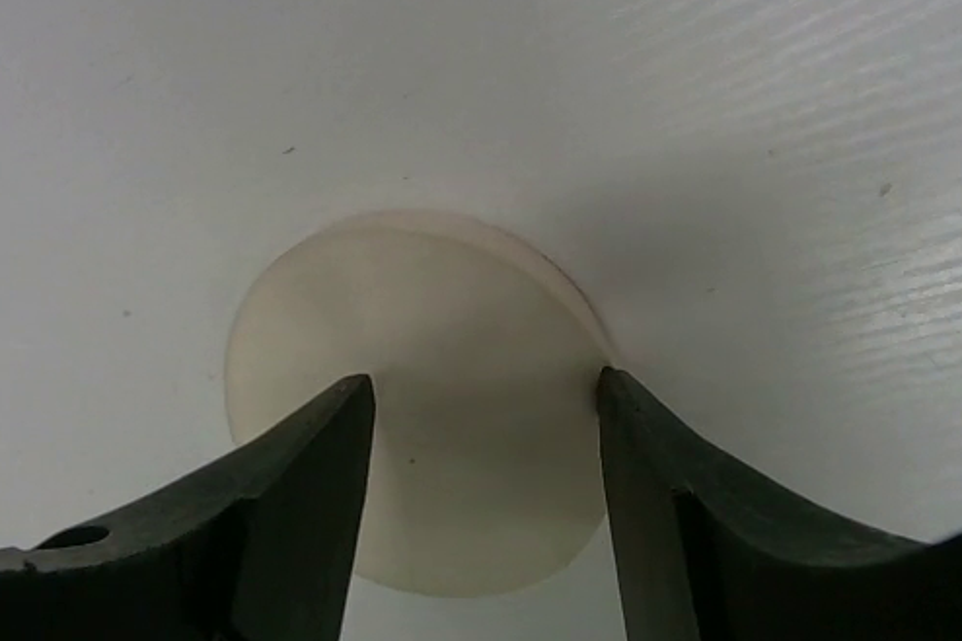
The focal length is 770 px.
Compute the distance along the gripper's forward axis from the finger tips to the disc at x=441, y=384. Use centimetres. Still 1.0 centimetres.
